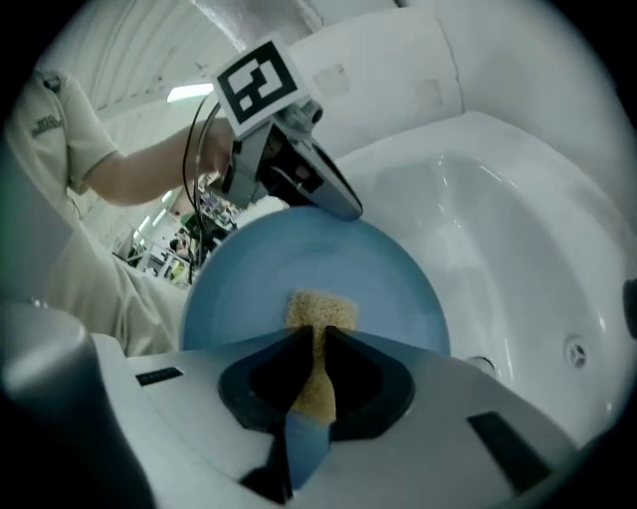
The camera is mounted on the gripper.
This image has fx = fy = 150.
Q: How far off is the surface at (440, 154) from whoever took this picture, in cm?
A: 14.5 centimeters.
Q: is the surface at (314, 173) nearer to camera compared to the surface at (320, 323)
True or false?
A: False.
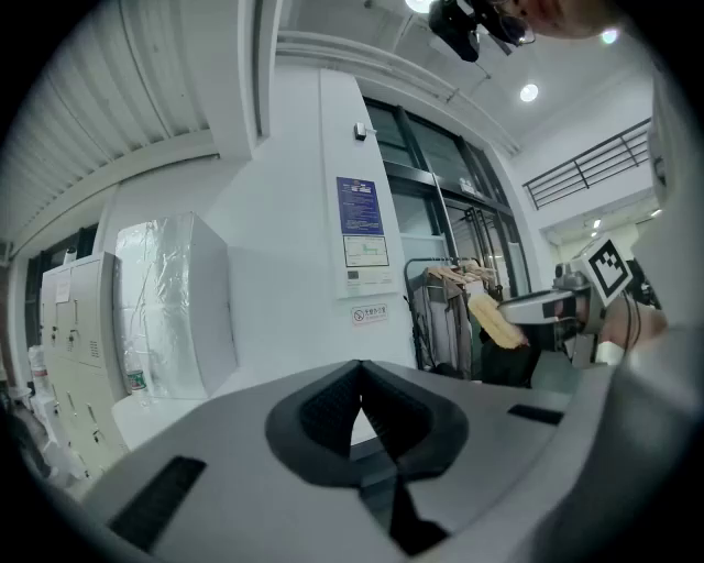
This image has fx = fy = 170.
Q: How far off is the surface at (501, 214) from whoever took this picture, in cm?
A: 264.8 centimeters.
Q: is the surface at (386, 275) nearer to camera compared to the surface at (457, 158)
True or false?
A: True.
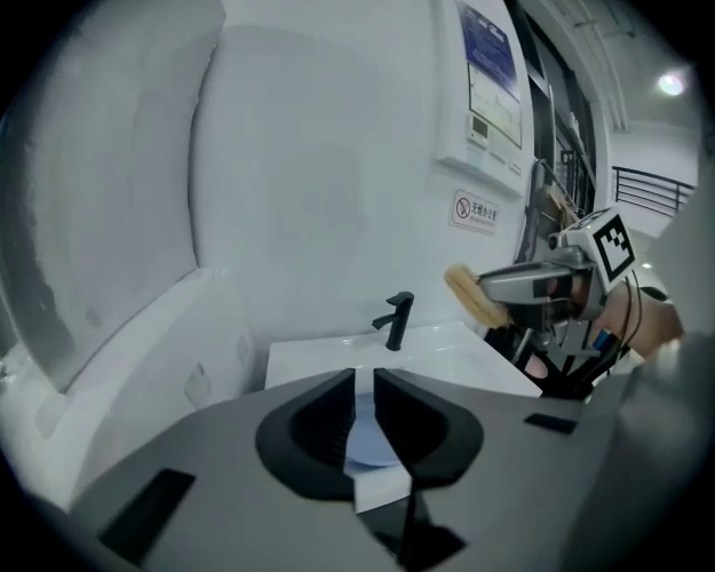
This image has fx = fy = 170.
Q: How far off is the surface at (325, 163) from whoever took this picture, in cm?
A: 33.3 centimeters.
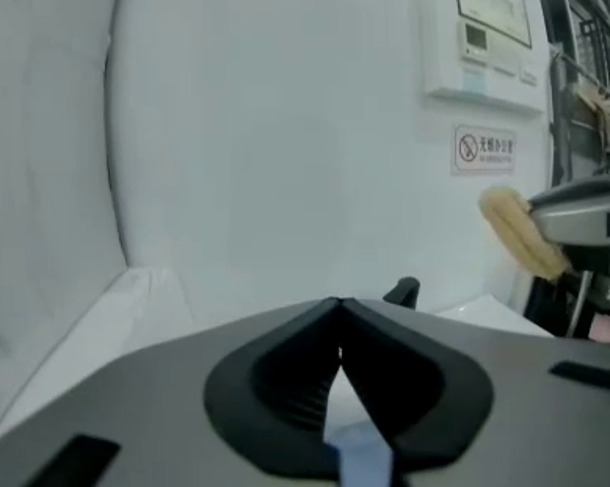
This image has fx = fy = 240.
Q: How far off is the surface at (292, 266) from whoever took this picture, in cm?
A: 45.9 centimeters.
